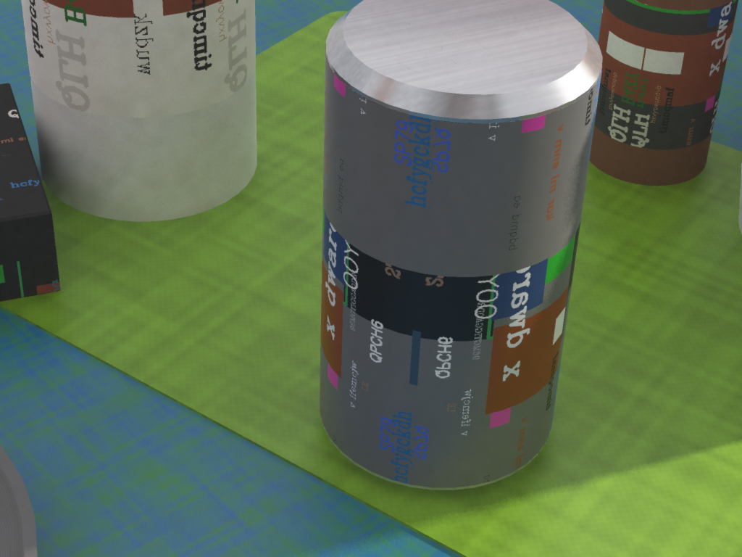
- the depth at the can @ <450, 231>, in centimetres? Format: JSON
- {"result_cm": 35.1}
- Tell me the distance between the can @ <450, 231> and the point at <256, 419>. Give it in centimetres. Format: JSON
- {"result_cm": 10.5}
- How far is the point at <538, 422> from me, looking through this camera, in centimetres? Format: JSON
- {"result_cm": 40.4}
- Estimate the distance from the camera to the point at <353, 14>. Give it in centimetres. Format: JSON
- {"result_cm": 36.3}
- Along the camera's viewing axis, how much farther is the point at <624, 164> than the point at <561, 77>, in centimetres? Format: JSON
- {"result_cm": 18.9}
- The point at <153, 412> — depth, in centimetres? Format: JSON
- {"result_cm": 42.9}
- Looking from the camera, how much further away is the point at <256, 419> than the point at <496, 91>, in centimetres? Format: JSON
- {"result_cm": 9.2}
